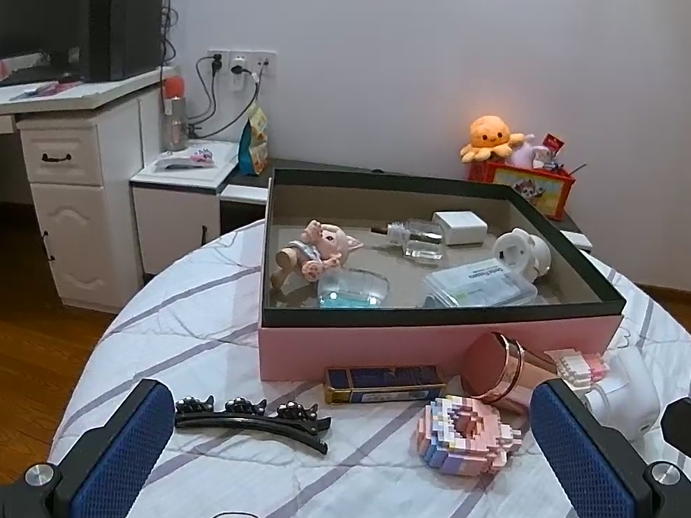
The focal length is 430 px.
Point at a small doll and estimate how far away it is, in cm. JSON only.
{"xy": [321, 248], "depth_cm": 35.7}
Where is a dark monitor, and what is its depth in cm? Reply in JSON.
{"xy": [38, 2], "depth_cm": 106.4}
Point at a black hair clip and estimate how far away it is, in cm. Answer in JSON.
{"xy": [294, 421], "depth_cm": 23.7}
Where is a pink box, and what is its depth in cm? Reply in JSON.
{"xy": [577, 307], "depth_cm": 28.5}
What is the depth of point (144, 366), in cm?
26.2
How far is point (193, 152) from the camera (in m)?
1.386
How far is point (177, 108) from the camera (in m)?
1.332
